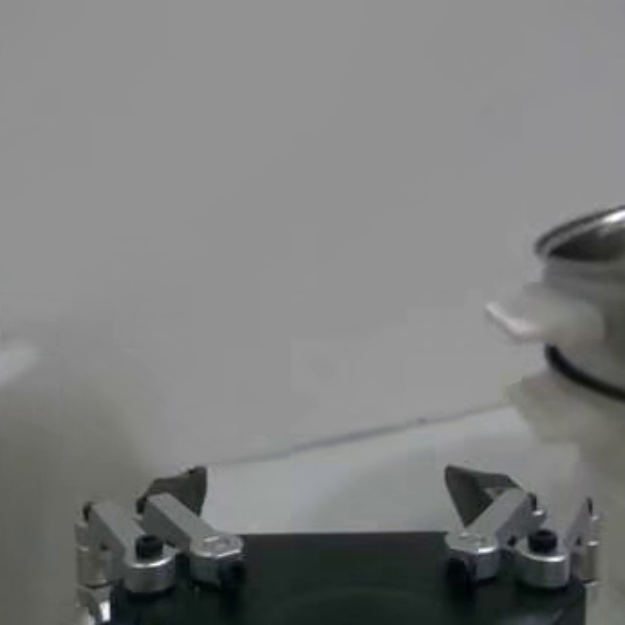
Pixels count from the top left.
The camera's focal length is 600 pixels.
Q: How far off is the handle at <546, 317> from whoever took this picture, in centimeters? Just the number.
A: 32.3
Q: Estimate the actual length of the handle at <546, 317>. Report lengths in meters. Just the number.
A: 0.068
